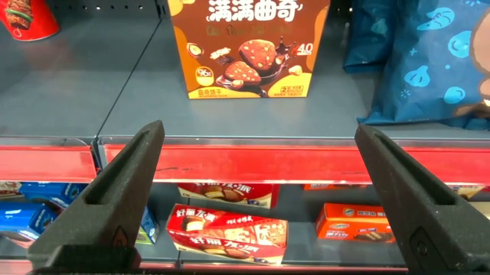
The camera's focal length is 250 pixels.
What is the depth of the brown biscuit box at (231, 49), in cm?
22.9
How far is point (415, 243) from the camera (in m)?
0.078
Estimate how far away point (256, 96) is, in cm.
27.2
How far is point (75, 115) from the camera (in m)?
0.271
